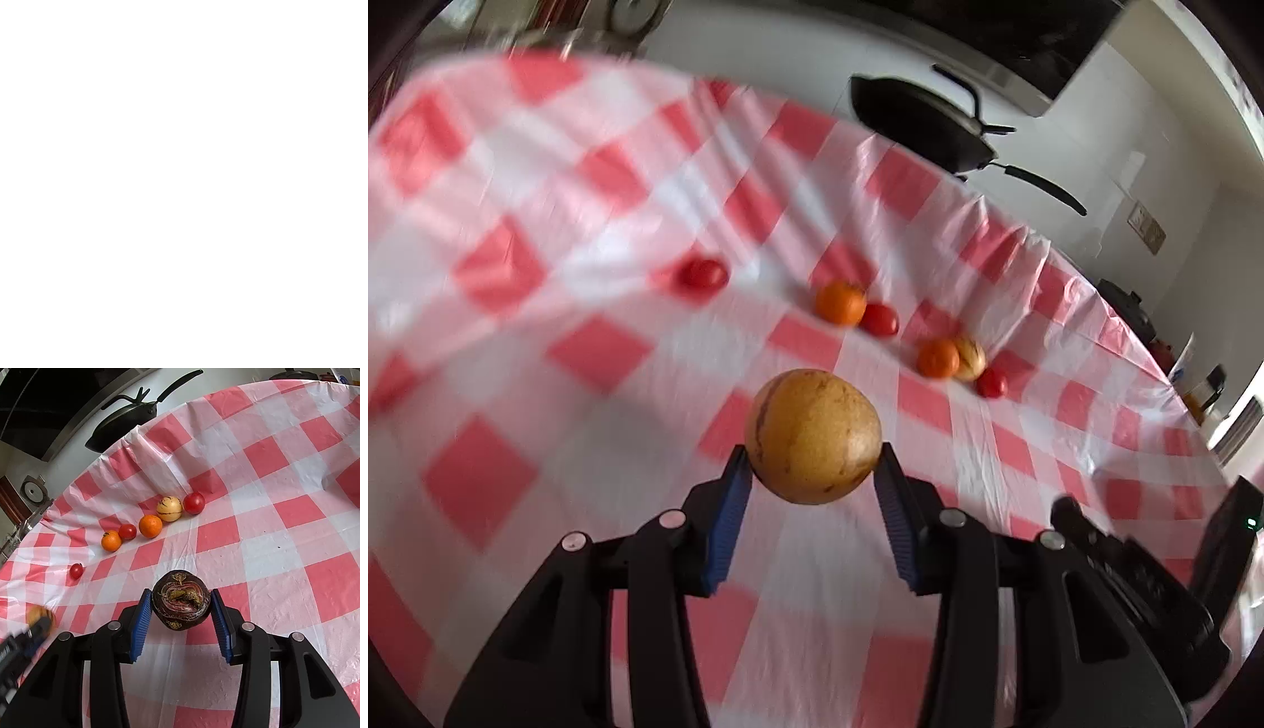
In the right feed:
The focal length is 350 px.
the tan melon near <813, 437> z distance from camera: 97 mm
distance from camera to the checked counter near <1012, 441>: 303 mm
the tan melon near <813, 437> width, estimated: 43 mm
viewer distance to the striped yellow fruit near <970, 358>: 319 mm
